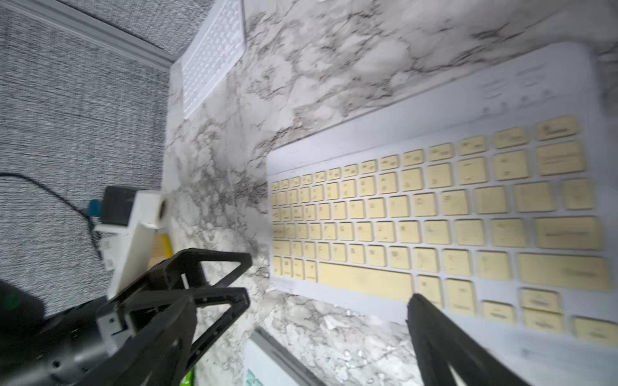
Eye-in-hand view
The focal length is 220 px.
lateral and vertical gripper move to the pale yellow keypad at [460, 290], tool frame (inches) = right 4; down 1
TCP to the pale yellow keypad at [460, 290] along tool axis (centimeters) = 3
